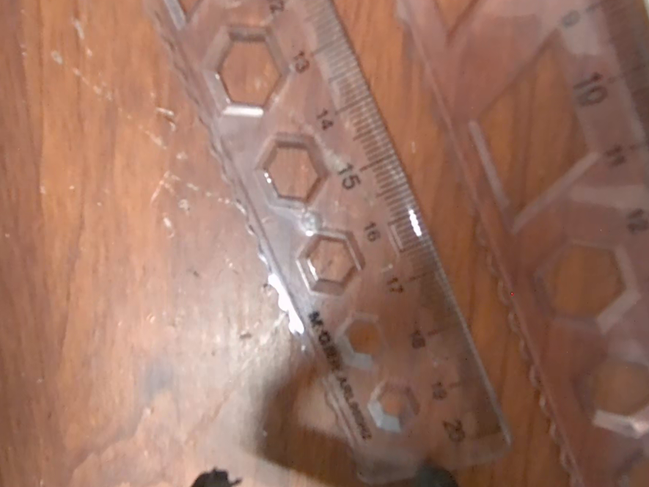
I'm trying to figure out if point (269,457) or point (514,163) is closer to the camera. Which?
=> point (514,163)
Point (502,98) — depth in centimetres? Digits only.
=> 7.4
Is point (307,290) less than 4.7 cm from the camera? Reply YES or NO.
=> NO.
Can you tell how far point (364,411) is from the camera in centimetres? Digits only.
=> 9.5
What's the depth to point (55,266) in centimetres? Digits only.
=> 10.8
